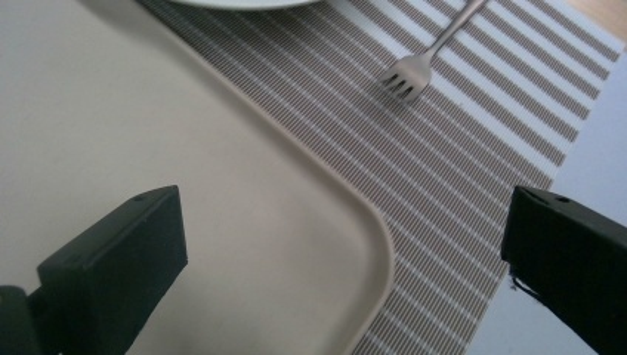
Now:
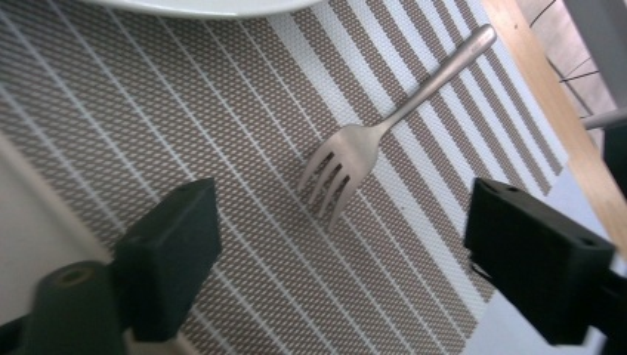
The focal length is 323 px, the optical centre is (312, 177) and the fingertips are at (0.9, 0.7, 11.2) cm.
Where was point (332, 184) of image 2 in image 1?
[399, 92]
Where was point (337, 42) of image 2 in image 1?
[384, 8]
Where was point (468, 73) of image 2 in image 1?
[494, 2]
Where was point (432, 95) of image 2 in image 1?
[465, 25]
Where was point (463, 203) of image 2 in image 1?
[514, 96]
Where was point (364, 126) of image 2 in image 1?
[416, 55]
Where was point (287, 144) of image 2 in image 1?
[367, 75]
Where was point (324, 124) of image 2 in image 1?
[388, 60]
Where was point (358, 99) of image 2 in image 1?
[408, 40]
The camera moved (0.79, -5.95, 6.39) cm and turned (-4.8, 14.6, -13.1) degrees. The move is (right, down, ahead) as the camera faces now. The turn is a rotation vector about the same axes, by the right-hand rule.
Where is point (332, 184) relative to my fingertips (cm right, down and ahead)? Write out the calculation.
Match in image 1: (399, 92)
Lens distortion: small
Without the rotation = (399, 92) rotated by (4.8, -14.6, 13.1) degrees = (336, 79)
Parallax in y = 79 - 184 = -105 px
Pixels from centre = 79 - 177 = -98 px
Depth = (focal length * move down - pixels from centre * move ahead) / parallax = (323 * (-5.95) - (-98) * 6.39) / (-105) = (-1921.85 - (-626.22)) / (-105) = -1295.63 / (-105) = 12.3 cm
Right of the camera = (x - centre x) * depth / focal length = (332 - 312) * 12.3 / 323 = 0.8 cm
Down from the camera = (y - centre y) * depth / focal length = (184 - 177) * 12.3 / 323 = 0.3 cm
Offset = (right, down, depth) - fingertips = (0.8, 0.3, 12.3) - (0.9, 0.7, 11.2) = (-0.1, -0.4, 1.1) cm
If I closed now, would that point be between the fingertips? maybe
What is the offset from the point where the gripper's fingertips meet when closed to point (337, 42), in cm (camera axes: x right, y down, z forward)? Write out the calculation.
Match in image 1: (384, 8)
Lens distortion: small
Without the rotation = (384, 8) rotated by (4.8, -14.6, 13.1) degrees = (342, -9)
Parallax in y = -9 - 42 = -51 px
Pixels from centre = -9 - 177 = -186 px
Depth = (focal length * move down - pixels from centre * move ahead) / parallax = (323 * (-5.95) - (-186) * 6.39) / (-51) = (-1921.85 - (-1188.54)) / (-51) = -733.31 / (-51) = 14.4 cm
Right of the camera = (x - centre x) * depth / focal length = (337 - 312) * 14.4 / 323 = 1.1 cm
Down from the camera = (y - centre y) * depth / focal length = (42 - 177) * 14.4 / 323 = -6.0 cm
Offset = (right, down, depth) - fingertips = (1.1, -6.0, 14.4) - (0.9, 0.7, 11.2) = (0.2, -6.7, 3.2) cm
If I closed now, would that point be between the fingertips? no
